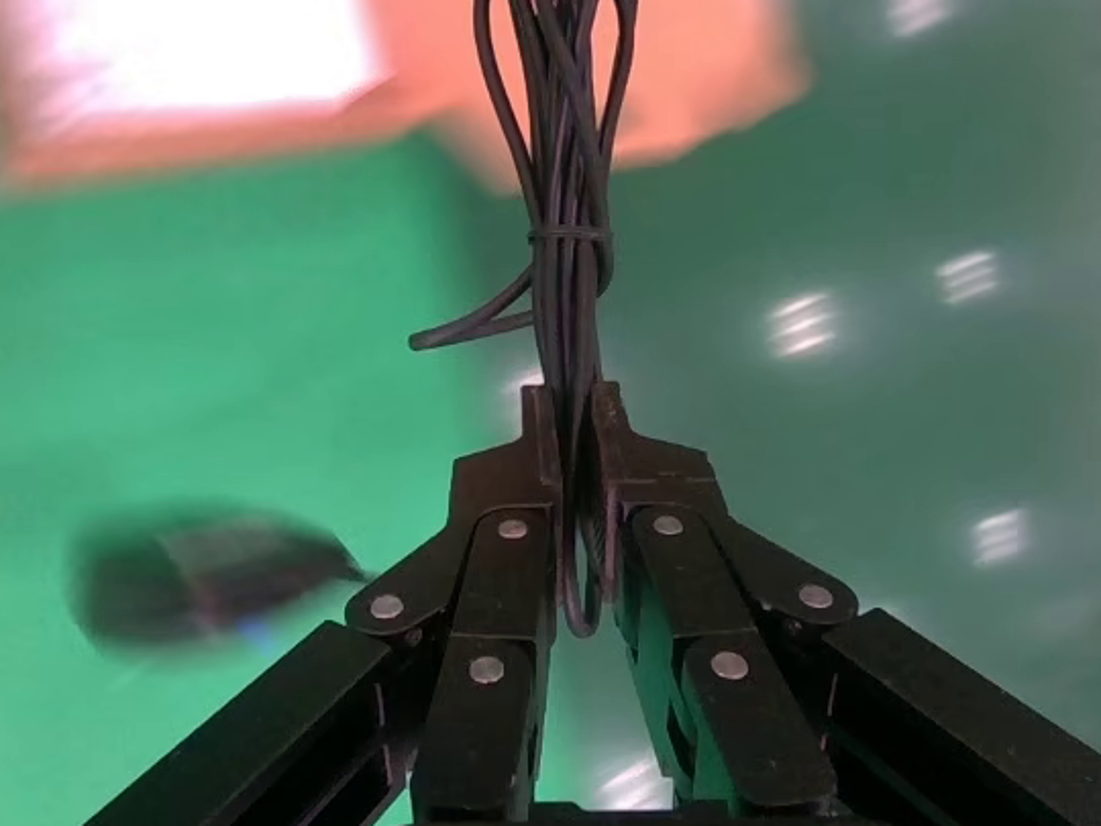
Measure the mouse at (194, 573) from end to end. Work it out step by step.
Physical size: about 12.2 cm
Opposite edges: (68, 592), (348, 552)
Size in pixels = sqrt((348 - 68)^2 + (592 - 552)^2) = 283 px
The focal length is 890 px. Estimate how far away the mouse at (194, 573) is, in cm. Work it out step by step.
Depth = focal length * physical size / size in pixels = 890 * 12.2 / 283 = 38.4 cm
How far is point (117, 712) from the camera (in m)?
0.366
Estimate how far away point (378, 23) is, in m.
0.442
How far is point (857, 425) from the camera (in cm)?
65.0
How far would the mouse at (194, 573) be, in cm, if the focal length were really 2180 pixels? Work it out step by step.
Depth = focal length * physical size / size in pixels = 2180 * 12.2 / 283 = 94.0 cm
